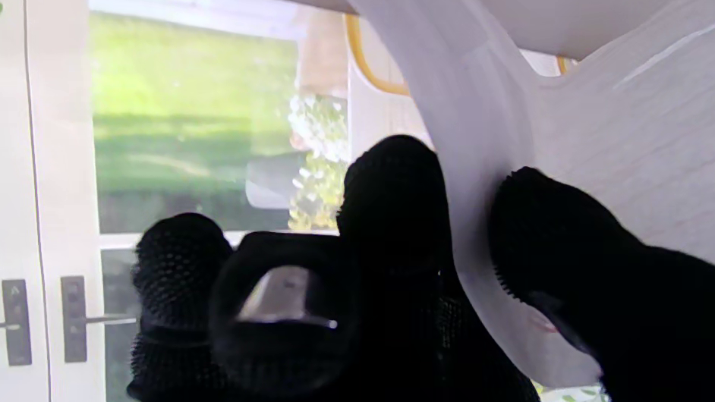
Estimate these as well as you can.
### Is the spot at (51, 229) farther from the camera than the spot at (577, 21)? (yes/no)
No.

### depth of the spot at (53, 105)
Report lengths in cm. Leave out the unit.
31.7

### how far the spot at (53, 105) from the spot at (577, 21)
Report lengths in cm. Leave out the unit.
44.5

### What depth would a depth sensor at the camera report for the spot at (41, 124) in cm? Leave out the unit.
31.5

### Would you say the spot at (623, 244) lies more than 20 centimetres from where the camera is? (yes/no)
No.

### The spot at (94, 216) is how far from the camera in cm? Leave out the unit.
33.2

